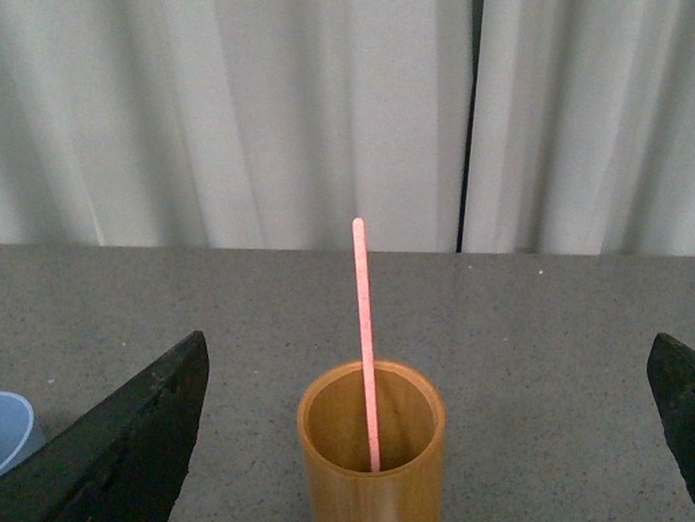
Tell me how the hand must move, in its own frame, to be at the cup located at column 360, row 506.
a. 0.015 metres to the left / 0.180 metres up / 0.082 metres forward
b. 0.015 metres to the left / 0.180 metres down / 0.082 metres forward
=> b. 0.015 metres to the left / 0.180 metres down / 0.082 metres forward
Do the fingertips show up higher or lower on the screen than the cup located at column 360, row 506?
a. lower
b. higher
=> b. higher
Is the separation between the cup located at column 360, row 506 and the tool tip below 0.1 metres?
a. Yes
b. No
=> b. No
